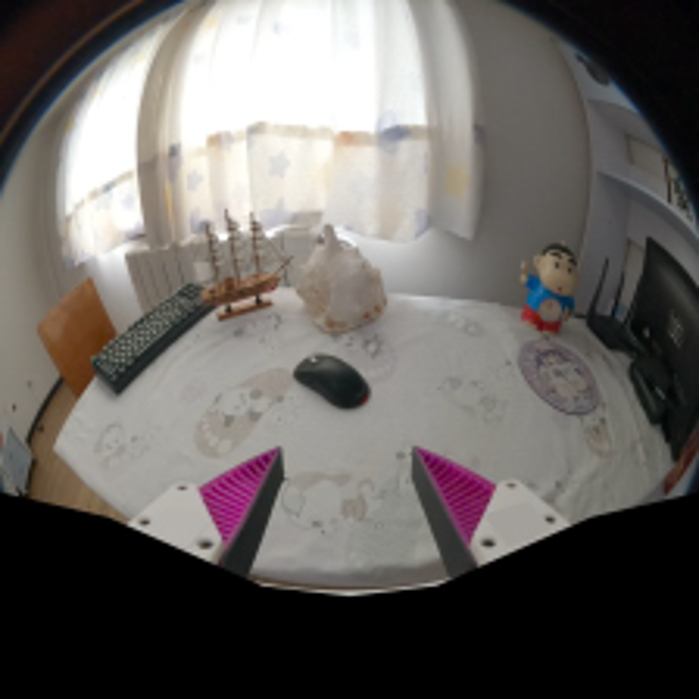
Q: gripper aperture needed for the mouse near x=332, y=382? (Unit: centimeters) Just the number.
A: 6.6
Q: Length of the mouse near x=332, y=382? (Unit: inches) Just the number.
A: 4.9
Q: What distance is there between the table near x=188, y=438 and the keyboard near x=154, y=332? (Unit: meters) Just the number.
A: 0.276
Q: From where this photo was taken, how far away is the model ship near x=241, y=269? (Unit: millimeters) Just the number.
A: 543
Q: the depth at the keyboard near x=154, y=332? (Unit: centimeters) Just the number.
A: 46.2
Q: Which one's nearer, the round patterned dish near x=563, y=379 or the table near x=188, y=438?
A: table
